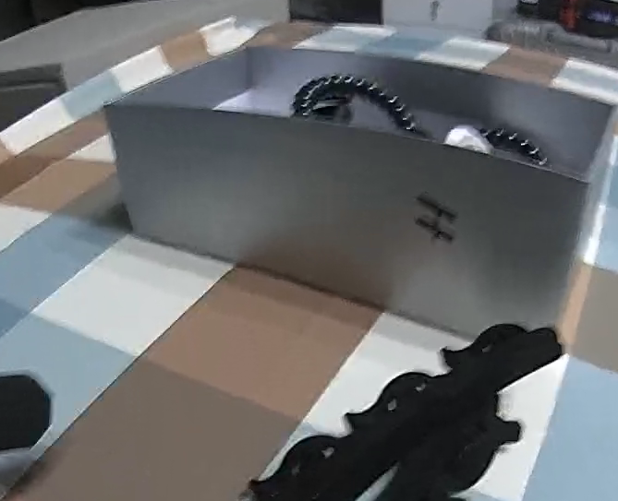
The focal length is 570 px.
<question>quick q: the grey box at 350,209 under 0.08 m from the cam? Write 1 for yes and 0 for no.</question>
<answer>0</answer>
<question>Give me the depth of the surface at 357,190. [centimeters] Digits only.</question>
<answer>17.5</answer>
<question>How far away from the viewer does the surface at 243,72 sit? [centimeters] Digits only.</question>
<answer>28.7</answer>
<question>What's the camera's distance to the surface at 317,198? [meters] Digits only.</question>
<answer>0.185</answer>
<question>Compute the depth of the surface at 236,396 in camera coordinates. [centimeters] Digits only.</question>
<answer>16.5</answer>
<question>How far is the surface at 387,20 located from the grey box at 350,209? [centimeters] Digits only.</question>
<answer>172.1</answer>
